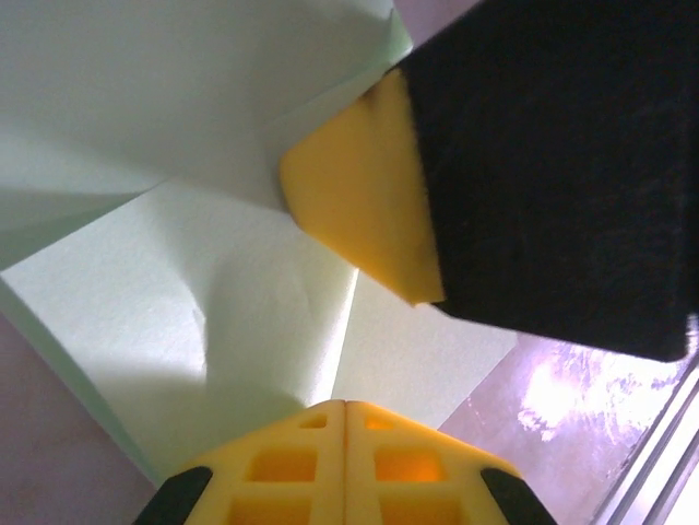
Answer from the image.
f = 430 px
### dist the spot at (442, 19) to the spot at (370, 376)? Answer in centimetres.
~9.1 centimetres.

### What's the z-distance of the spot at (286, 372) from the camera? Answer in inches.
~3.7 inches.

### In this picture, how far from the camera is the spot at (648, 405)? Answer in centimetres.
~19.3 centimetres.

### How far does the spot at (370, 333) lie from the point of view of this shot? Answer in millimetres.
~105 millimetres.

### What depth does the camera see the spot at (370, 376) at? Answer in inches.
~4.2 inches.

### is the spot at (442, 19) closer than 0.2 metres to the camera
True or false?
True.

